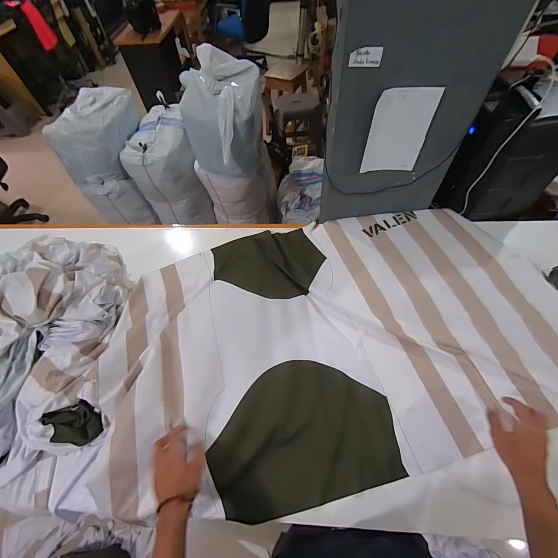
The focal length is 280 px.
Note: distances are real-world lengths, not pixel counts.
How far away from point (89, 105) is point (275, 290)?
53.65 inches

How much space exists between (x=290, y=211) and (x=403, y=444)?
4.682 feet

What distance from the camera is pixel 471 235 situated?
803 mm

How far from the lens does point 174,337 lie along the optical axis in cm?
70.3

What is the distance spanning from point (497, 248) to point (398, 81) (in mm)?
537

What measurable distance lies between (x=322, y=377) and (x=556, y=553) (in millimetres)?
429

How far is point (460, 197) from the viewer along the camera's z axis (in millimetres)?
860

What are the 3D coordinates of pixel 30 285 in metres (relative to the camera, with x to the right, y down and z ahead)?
(-0.625, 0.016, 0.699)

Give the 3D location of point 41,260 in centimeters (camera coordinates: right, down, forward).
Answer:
(-68.1, -5.3, 79.4)

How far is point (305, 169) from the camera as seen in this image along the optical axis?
1724 mm

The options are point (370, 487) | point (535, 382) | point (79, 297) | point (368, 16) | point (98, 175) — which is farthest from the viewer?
point (98, 175)

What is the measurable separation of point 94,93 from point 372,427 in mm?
1775

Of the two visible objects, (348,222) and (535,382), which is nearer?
(535,382)

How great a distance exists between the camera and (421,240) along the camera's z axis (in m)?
0.813

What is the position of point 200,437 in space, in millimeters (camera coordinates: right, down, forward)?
(-169, 341, 596)

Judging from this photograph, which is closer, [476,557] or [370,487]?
[370,487]

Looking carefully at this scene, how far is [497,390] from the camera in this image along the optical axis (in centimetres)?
64.6

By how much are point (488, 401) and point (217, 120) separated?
1303 mm

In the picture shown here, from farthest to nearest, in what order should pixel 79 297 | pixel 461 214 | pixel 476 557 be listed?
1. pixel 476 557
2. pixel 461 214
3. pixel 79 297

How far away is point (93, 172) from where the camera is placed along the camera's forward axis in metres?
1.313

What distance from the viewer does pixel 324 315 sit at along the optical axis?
30.01 inches

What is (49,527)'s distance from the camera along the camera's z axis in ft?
4.021

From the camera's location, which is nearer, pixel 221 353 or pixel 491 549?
pixel 221 353
